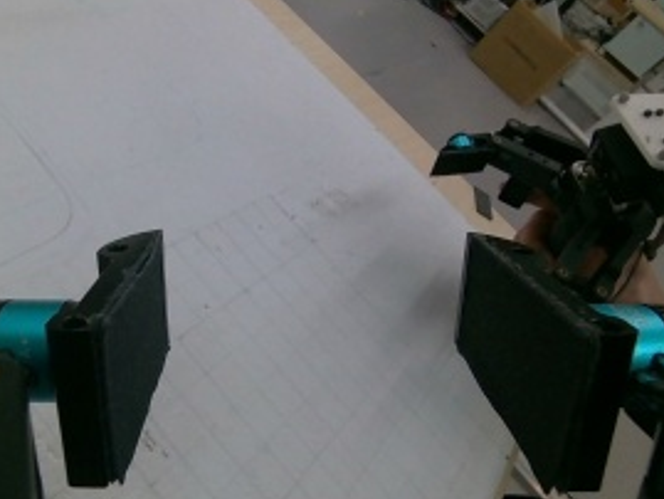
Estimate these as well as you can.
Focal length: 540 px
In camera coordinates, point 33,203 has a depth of 27.0 centimeters.
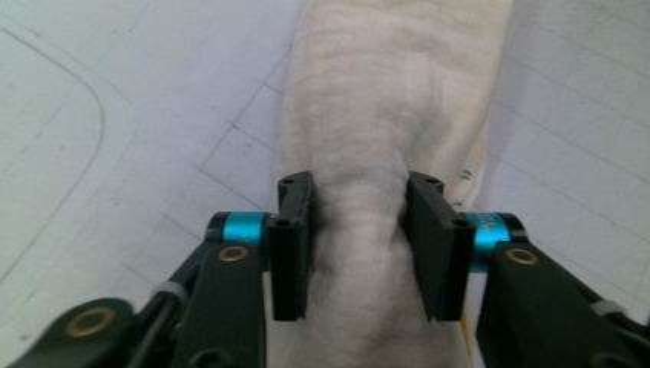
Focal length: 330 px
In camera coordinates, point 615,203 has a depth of 11.5 centimeters.
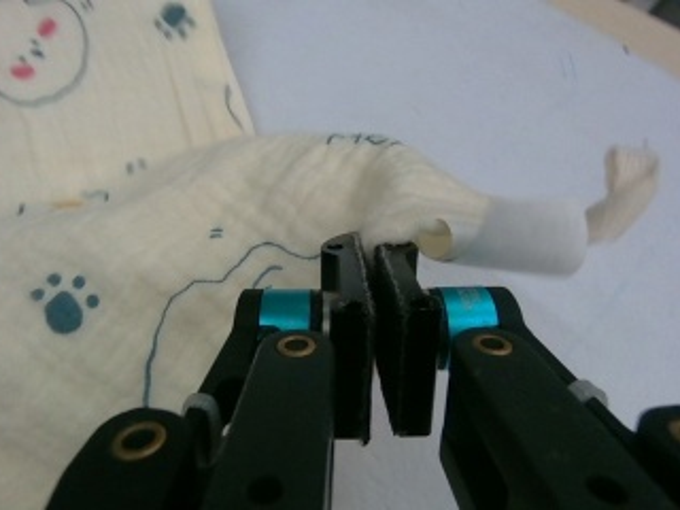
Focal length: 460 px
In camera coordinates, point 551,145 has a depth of 21.7 centimeters.
